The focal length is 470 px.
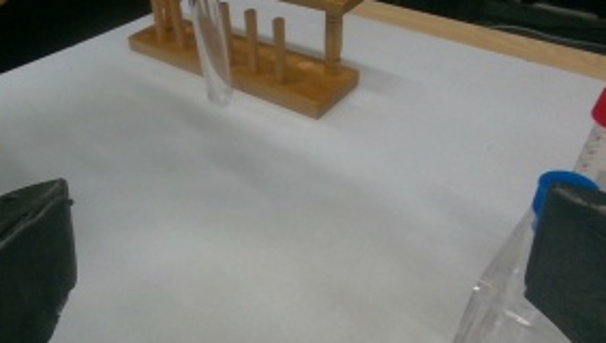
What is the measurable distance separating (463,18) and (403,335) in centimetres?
162.6

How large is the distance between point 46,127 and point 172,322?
0.765 ft

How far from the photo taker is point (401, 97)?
0.41 meters

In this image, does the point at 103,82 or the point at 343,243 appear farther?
the point at 103,82

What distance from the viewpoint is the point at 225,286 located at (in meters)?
0.26

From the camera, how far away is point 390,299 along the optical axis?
256 millimetres

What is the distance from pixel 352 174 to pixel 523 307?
6.77 inches

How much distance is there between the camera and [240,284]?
260 millimetres

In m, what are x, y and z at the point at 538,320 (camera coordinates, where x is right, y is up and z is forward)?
(0.081, -0.052, 0.170)

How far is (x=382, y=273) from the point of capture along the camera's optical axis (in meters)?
0.27

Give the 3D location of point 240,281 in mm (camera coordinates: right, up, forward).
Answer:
(-36, -63, 261)

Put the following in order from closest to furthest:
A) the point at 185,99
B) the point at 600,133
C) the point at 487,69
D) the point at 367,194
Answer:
the point at 600,133, the point at 367,194, the point at 185,99, the point at 487,69

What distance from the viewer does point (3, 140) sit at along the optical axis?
35.9cm

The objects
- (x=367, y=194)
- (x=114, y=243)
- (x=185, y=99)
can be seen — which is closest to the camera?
(x=114, y=243)

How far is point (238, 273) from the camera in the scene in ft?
0.87

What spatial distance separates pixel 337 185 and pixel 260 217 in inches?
2.37

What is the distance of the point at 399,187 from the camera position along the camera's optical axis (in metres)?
0.32

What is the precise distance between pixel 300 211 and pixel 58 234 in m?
0.23

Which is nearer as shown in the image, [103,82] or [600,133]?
[600,133]

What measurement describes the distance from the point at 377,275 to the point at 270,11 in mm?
393

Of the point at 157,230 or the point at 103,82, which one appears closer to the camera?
the point at 157,230

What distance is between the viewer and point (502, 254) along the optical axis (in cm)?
18.6

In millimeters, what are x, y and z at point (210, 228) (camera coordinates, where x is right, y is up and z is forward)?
(-59, -36, 291)
